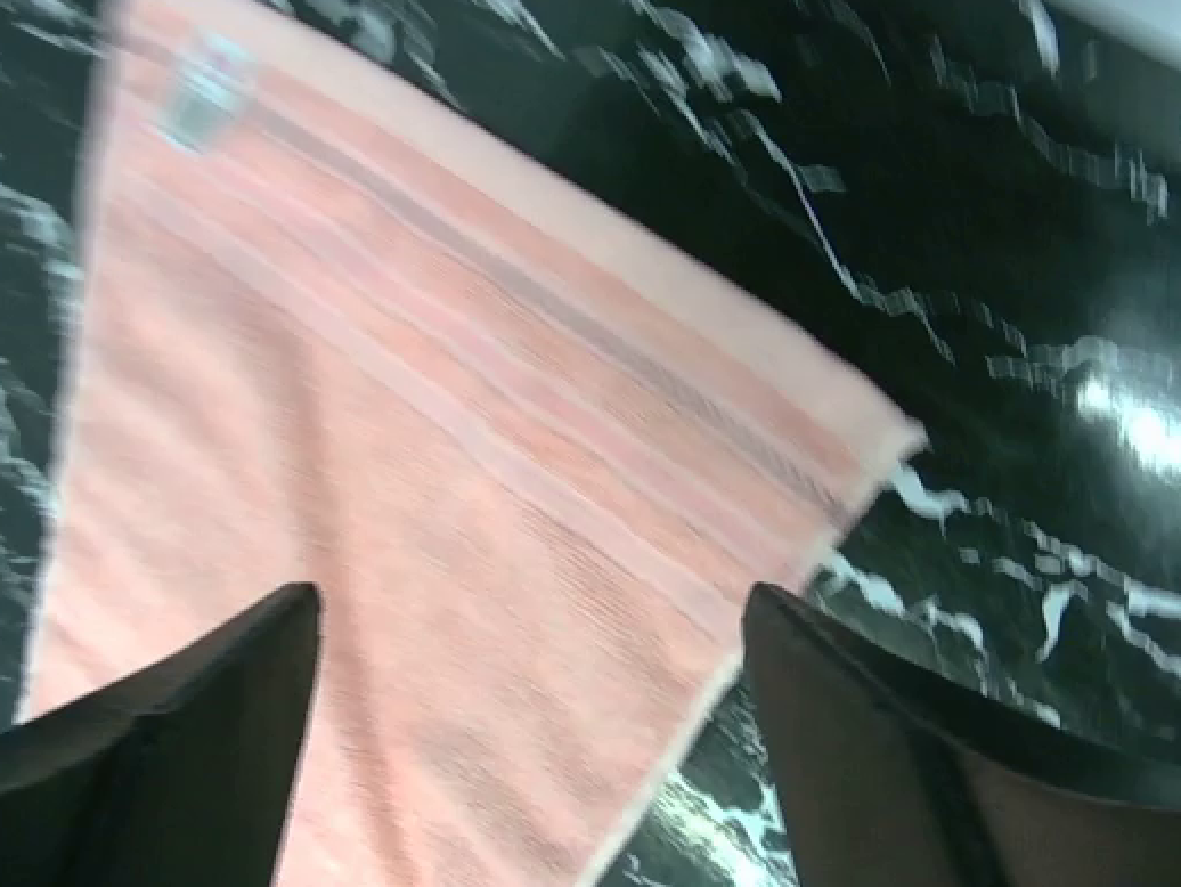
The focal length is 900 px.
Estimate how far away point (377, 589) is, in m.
0.362
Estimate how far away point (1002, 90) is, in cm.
22.0
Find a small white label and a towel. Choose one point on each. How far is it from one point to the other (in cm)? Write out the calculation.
Small white label: pixel (215, 71), depth ≈ 33.3 cm
Towel: pixel (381, 368), depth ≈ 33.2 cm
Gap across the image ≈ 12.9 cm
Depth gap = 33.3 − 33.2 = 0.1 cm
Total distance = √(gap across the image² + depth gap²) = √(12.9² + 0.1²) = 12.9 cm
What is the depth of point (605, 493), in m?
0.302
